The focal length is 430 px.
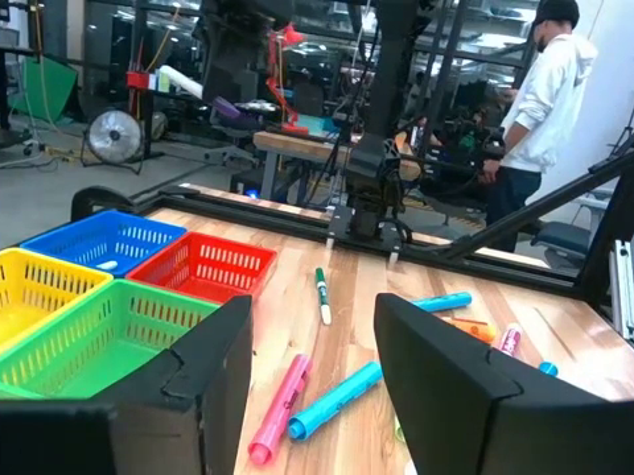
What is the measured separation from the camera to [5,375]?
249 mm

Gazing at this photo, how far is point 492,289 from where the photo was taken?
0.681 metres

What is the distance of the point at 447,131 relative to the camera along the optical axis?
7.572 feet

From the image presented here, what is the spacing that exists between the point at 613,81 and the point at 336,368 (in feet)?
14.640

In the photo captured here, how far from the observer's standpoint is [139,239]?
0.524 meters

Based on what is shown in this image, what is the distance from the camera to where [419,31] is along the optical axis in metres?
0.607

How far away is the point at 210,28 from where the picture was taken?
40.2 cm

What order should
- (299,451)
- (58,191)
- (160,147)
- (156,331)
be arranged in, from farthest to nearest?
1. (160,147)
2. (58,191)
3. (156,331)
4. (299,451)

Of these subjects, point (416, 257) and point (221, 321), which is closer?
point (221, 321)

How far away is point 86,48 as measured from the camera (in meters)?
4.210

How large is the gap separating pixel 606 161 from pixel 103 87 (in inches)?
191.00

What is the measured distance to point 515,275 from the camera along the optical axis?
2.370 ft

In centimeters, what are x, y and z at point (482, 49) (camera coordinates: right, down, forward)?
(139.9, -160.1, 376.9)

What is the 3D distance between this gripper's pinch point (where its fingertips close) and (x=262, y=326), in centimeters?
35.4

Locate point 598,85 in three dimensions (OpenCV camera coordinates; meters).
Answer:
(2.383, -1.296, 3.841)

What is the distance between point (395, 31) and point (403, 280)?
0.356 metres

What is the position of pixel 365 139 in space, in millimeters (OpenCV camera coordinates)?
(73, -153, 676)

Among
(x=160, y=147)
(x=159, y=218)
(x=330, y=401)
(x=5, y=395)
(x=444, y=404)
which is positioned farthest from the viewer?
(x=160, y=147)

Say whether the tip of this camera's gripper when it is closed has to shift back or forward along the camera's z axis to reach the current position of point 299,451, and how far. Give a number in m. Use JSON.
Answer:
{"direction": "forward", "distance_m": 0.195}

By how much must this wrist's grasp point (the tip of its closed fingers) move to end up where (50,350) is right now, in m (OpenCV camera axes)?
(-0.191, 0.061, 0.179)

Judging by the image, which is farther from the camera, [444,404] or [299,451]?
[299,451]

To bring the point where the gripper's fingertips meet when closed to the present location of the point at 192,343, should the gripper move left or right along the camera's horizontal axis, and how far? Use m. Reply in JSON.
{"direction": "left", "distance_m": 0.022}

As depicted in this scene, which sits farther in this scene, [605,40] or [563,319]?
[605,40]

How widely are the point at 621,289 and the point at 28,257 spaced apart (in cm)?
75.4

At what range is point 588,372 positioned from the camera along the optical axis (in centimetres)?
49.8

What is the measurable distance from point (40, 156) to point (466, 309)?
4.415 m

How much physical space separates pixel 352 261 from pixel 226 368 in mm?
609
